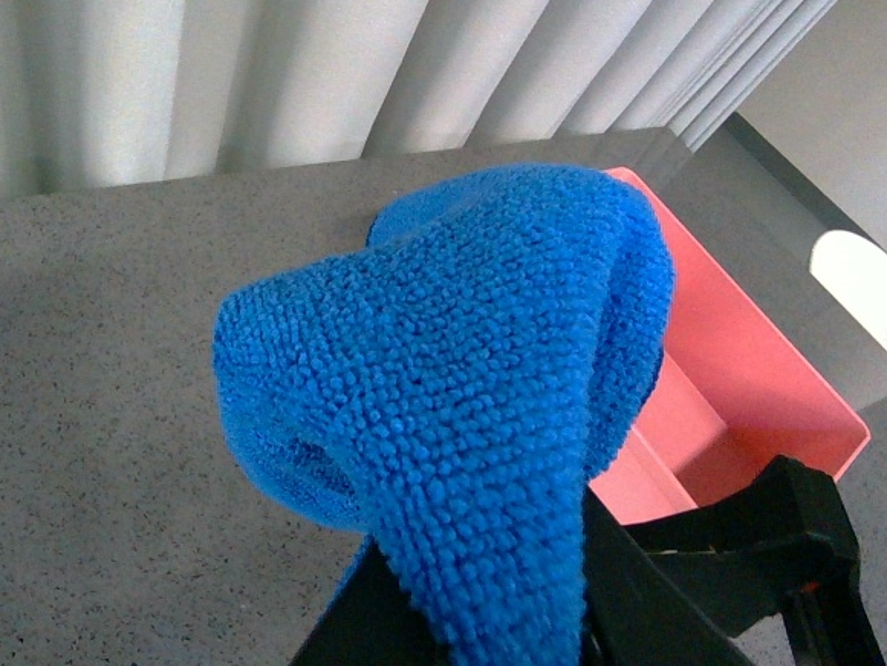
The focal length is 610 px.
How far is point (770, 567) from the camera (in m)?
0.235
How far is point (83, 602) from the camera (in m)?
0.311
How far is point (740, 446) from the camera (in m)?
0.594
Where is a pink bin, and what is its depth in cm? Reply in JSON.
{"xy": [737, 401], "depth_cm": 59.3}
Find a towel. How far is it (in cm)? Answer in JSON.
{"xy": [428, 389], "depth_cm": 7.2}
